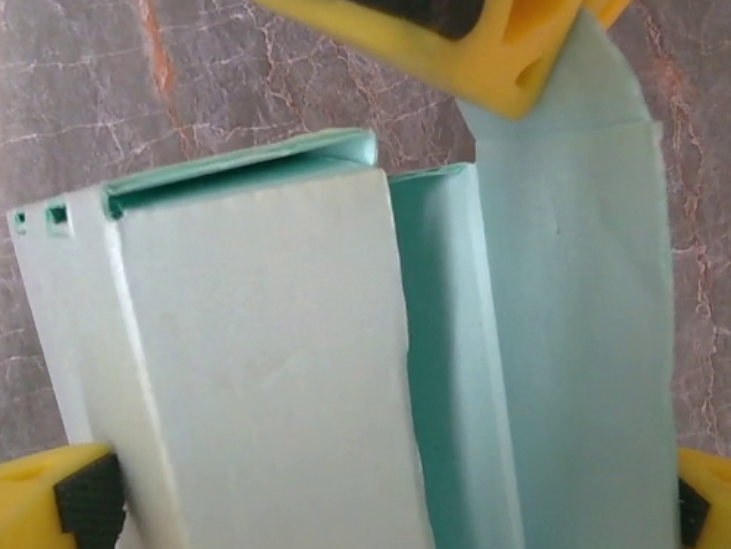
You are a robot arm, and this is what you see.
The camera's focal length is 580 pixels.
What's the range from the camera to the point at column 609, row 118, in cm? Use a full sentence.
The point at column 609, row 118 lies at roughly 7.0 cm from the camera.

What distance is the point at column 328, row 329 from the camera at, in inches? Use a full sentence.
From where the picture was taken, the point at column 328, row 329 is about 3.0 in away.

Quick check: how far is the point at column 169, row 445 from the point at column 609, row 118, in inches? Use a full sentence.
The Euclidean distance from the point at column 169, row 445 to the point at column 609, row 118 measures 2.6 in.

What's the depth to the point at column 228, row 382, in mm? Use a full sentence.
The z-distance from the camera to the point at column 228, row 382 is 71 mm.

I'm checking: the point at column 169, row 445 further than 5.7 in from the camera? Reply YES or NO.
NO

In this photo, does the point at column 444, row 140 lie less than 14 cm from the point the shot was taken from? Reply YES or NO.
NO

